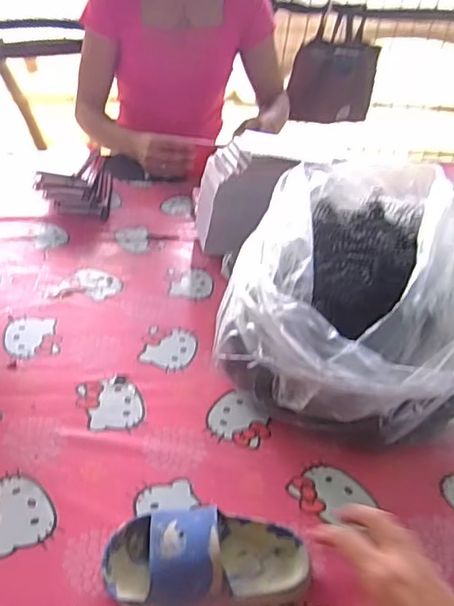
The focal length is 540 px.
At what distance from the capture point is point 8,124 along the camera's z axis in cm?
163.2

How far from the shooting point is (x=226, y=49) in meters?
1.32

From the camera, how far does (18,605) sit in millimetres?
413

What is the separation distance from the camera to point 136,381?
64.3 cm

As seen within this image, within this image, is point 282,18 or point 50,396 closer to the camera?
point 50,396

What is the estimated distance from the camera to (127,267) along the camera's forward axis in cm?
83.5

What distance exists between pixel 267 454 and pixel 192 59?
1.05 m

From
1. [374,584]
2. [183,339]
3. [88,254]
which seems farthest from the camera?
[88,254]

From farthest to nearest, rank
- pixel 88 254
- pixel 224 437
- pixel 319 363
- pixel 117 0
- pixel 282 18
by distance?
1. pixel 282 18
2. pixel 117 0
3. pixel 88 254
4. pixel 224 437
5. pixel 319 363

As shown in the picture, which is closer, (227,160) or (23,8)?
(227,160)

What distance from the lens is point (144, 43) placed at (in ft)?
4.17

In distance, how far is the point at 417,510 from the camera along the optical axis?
56.5cm

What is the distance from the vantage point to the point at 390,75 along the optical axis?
6.325 feet

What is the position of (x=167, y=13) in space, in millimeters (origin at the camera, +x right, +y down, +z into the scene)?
(-142, -648, 1246)

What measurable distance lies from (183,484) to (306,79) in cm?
151.0

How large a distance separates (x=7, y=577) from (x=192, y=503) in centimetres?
18.3

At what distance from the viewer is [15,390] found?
1.952ft

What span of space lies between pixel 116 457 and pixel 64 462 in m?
0.05

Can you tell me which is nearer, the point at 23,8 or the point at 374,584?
the point at 374,584

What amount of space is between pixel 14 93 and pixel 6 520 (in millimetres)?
1480

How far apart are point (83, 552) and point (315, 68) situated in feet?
5.31

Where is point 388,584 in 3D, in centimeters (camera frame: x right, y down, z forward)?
(10.6, 19.0, 37.1)

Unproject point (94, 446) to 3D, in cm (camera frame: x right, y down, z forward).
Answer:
(-14.3, 15.5, 55.4)
